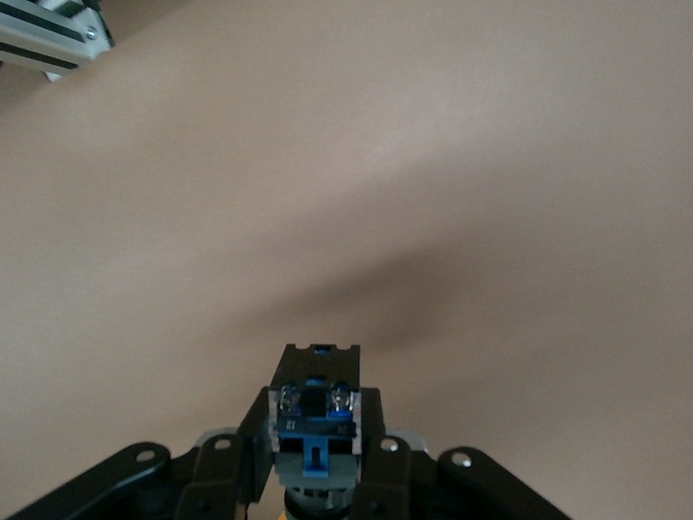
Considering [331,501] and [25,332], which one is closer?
[331,501]

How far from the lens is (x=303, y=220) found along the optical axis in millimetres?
417

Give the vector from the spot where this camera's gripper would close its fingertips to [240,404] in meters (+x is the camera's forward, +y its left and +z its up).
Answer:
(0.314, 0.113, -0.104)

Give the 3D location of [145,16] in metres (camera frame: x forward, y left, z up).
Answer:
(0.393, 0.193, 0.232)

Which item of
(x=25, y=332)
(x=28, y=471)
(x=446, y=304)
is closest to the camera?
(x=446, y=304)

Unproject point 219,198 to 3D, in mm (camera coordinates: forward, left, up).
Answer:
(424, 132, 64)

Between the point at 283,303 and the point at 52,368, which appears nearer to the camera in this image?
the point at 283,303

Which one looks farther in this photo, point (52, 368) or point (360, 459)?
point (52, 368)

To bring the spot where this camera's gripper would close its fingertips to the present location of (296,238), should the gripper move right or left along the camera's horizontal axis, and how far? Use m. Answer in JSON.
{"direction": "left", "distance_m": 0.043}

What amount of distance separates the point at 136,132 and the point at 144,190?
0.057 m

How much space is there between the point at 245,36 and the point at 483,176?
0.837ft

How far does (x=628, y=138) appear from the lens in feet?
1.182

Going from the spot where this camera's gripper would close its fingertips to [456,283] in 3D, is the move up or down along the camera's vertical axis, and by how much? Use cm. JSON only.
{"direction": "up", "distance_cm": 3.9}

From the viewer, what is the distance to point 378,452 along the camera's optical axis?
0.114 metres

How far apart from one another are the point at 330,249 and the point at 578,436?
1.049ft

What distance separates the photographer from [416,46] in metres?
0.367

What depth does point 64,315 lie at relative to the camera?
482 mm

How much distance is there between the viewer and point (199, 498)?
0.296 ft

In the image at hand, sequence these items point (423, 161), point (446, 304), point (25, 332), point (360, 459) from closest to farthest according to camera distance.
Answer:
point (360, 459), point (423, 161), point (446, 304), point (25, 332)

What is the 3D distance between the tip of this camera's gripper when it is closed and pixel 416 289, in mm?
267

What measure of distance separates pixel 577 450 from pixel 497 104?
358 mm

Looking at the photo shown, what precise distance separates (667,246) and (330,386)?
1.256ft

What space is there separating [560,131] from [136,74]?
1.318 feet

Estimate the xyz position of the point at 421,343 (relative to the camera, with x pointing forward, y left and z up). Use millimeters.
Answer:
(430, -74, -84)

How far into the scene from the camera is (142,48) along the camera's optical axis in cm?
40.0

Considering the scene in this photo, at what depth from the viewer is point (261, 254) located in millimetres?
431

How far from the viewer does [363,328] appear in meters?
0.435
